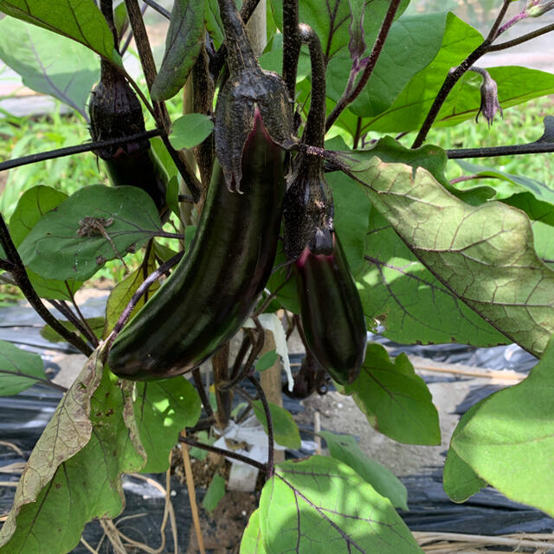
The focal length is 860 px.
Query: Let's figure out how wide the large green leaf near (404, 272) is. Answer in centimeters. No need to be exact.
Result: 14
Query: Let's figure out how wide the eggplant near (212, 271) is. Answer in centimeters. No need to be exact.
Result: 5
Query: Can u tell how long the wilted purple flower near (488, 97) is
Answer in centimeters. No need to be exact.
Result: 4
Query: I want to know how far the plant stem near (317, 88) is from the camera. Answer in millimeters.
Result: 462
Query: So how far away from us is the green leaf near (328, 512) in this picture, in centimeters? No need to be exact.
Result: 61
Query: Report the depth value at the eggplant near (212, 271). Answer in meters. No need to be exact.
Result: 0.47
